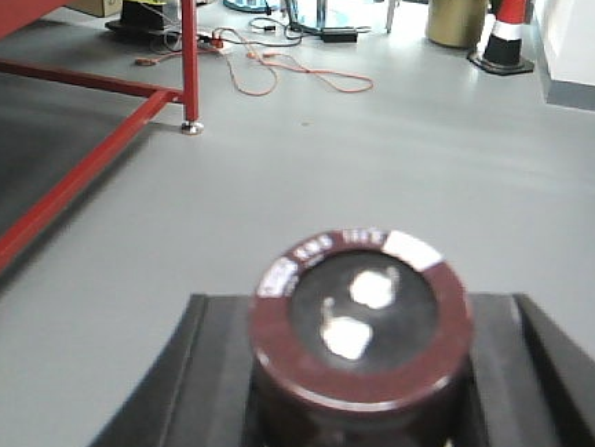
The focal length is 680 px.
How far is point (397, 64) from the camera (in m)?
3.173
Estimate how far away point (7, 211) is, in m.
1.884
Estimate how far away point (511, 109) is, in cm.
287.1
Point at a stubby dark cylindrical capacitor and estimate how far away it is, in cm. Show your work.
Position in the image: (362, 318)
Edges: (258, 370), (464, 370)
Size in pixels = 464 − 258 = 206 px
True size ≈ 2.7 cm
Distance from the camera = focal length × true size / size in pixels = 680 × 2.7 / 206 = 8.9 cm
